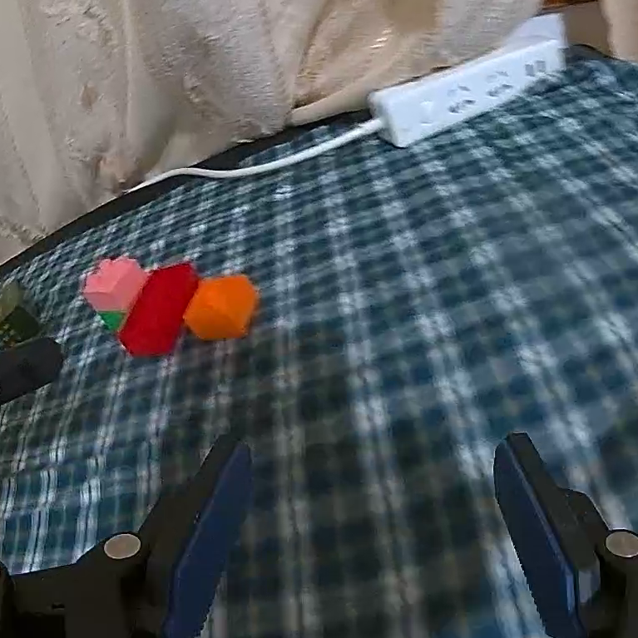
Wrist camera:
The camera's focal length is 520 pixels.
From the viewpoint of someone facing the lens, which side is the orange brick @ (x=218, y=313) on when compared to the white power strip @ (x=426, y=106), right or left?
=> Right
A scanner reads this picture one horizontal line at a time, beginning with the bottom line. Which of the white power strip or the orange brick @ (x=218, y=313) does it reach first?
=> The orange brick
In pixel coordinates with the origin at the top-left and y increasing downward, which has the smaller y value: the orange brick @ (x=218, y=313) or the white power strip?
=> The white power strip
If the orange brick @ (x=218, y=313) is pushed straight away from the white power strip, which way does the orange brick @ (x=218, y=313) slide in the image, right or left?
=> Left
